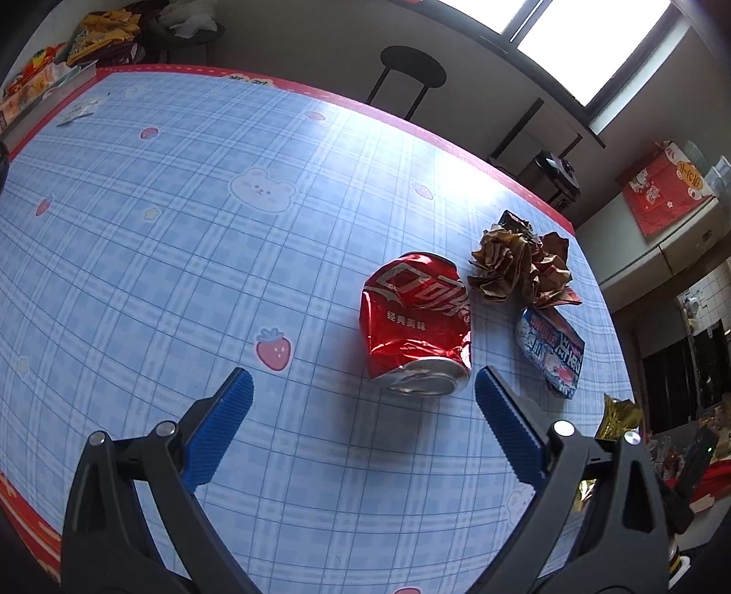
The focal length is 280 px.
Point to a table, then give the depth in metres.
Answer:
(192, 255), 0.193 metres

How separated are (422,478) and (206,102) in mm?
502

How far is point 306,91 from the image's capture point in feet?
1.196

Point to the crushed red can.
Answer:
(415, 320)

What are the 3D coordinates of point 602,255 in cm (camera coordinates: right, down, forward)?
(141.3, -22.7, 123.0)

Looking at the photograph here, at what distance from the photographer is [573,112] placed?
898 mm

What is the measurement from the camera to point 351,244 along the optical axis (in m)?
0.252

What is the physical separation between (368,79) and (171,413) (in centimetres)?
126.9

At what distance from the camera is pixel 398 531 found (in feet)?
0.503

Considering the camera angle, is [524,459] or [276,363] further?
[276,363]

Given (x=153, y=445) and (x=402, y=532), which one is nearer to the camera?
(x=153, y=445)

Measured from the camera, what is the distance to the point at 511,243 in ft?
0.839

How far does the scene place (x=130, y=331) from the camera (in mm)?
149

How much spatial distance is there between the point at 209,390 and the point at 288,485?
0.082 m

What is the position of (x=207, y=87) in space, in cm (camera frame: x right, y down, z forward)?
(-24.8, -32.3, 29.8)

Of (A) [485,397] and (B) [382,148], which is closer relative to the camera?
(A) [485,397]

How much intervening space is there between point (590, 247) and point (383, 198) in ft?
5.678

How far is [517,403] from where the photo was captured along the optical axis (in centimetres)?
7.9

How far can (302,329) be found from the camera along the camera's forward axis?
202 mm
